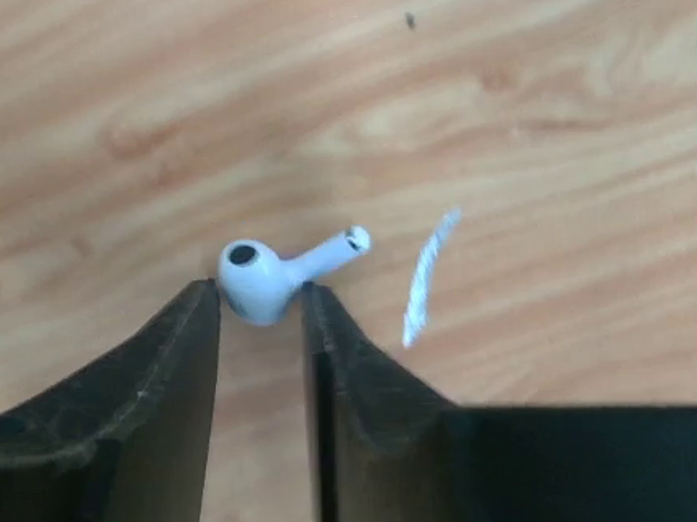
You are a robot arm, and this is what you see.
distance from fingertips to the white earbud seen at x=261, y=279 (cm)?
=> 0.5 cm
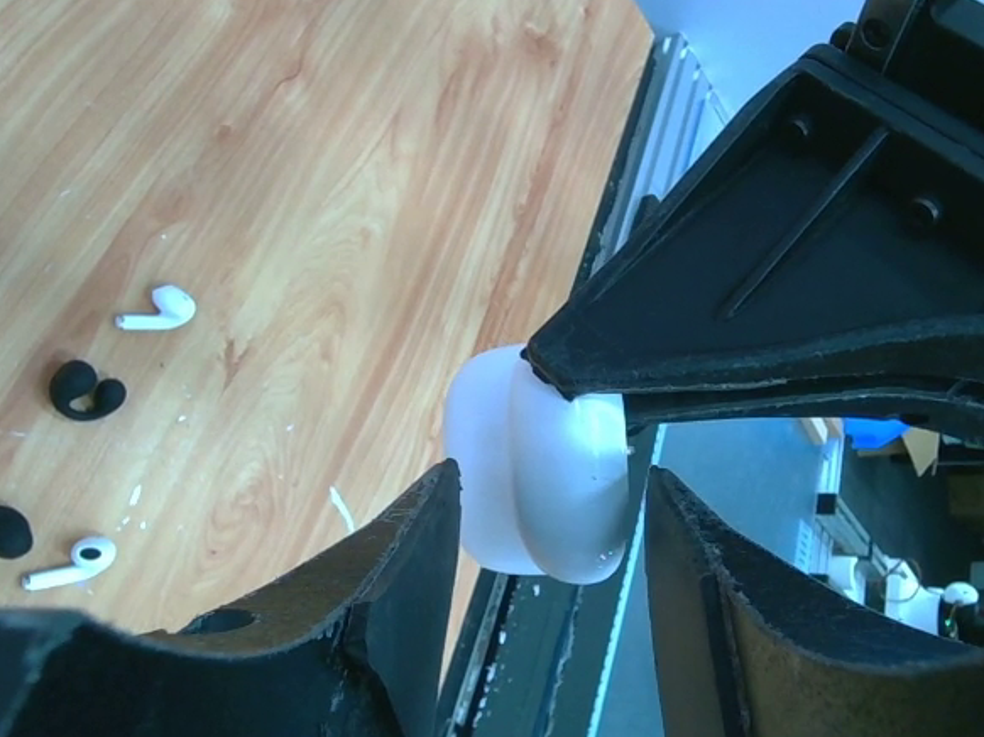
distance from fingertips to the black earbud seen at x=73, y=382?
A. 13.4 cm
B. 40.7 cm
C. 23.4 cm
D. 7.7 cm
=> C. 23.4 cm
